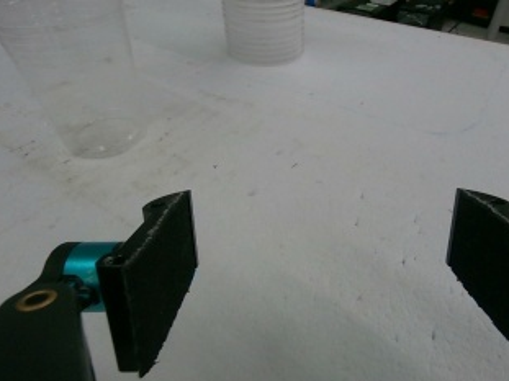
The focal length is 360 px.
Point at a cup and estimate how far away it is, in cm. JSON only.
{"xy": [61, 36], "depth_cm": 16.2}
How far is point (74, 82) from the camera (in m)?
0.177
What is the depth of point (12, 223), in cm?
16.7
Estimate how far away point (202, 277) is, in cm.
14.5
